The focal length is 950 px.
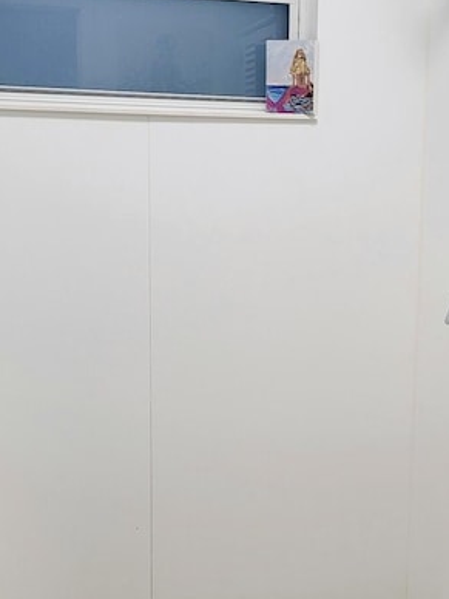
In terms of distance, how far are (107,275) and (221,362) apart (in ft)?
1.23

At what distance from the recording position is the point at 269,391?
100 inches

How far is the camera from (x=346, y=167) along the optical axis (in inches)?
99.1

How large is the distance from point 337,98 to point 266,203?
33 cm

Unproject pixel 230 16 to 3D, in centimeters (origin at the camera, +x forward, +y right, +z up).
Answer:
(253, 2, 73)

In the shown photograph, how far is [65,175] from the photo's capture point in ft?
7.75

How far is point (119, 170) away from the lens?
7.83 feet

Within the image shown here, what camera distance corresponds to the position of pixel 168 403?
2.49m

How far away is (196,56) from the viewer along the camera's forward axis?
8.22 ft

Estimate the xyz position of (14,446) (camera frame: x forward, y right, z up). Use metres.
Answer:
(2.41, -0.53, -0.37)

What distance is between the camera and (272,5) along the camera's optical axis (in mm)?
2555

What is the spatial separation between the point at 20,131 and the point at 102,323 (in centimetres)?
50

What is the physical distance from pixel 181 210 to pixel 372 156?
53cm

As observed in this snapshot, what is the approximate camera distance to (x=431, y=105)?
8.27 feet

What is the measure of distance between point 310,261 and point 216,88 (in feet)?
1.68

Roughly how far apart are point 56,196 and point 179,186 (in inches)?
12.1

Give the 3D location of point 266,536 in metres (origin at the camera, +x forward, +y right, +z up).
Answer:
(2.58, 0.11, -0.65)

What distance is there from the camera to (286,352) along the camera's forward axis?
8.34 ft
